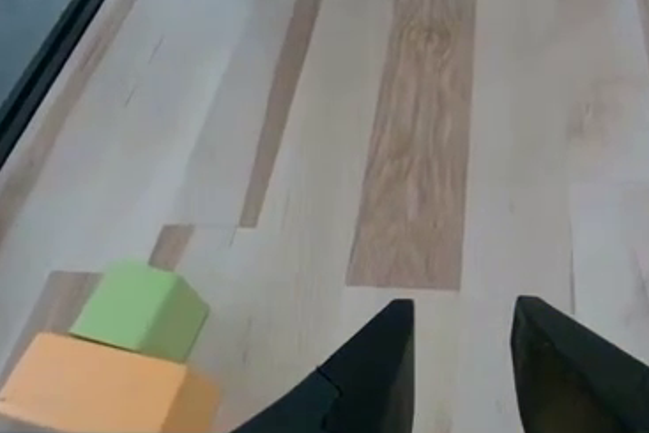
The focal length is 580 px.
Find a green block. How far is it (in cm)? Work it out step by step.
Pixel: (142, 317)
Endpoints: (92, 295), (201, 326)
Span in the image = √((201 - 92)² + (326 - 295)²) = 113 px
True span ≈ 4.0 cm
Depth = focal length · true span / span in the image = 580 · 4.0 / 113 = 20.5 cm
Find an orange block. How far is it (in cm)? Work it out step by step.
Pixel: (82, 389)
Endpoints: (13, 371), (210, 419)
Span in the image = √((210 - 13)² + (419 - 371)²) = 203 px
True span ≈ 6.7 cm
Depth = focal length · true span / span in the image = 580 · 6.7 / 203 = 19.1 cm
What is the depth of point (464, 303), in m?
0.224
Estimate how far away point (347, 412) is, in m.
0.065
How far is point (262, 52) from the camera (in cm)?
31.6
